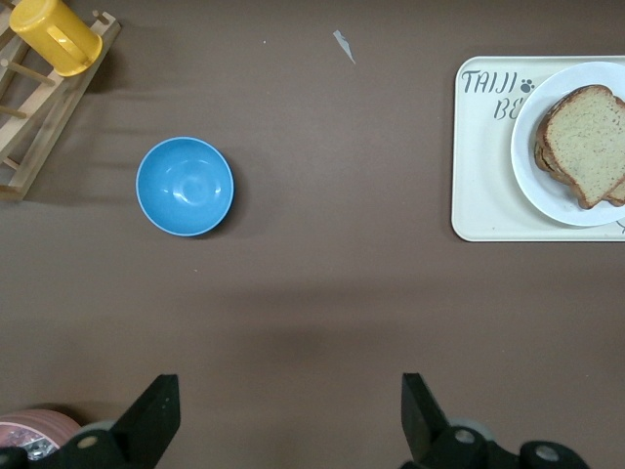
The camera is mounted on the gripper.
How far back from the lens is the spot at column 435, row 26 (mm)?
539 millimeters
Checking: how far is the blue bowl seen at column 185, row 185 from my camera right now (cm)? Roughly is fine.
56 centimeters
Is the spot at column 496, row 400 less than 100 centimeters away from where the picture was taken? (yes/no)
yes
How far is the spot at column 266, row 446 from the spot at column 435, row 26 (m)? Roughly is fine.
0.69 meters
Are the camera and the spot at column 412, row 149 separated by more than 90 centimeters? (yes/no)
no
